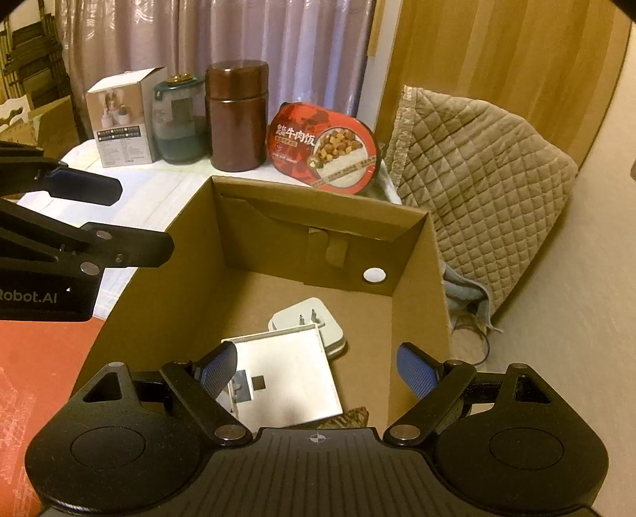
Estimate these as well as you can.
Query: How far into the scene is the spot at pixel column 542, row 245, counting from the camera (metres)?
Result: 0.609m
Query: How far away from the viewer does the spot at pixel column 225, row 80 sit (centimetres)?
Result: 38.0cm
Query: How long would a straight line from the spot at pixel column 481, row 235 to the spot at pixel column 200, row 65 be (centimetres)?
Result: 135.7cm
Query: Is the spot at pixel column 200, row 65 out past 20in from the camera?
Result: yes
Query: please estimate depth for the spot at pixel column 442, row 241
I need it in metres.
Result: 0.583m
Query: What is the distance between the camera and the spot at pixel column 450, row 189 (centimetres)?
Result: 49.6cm
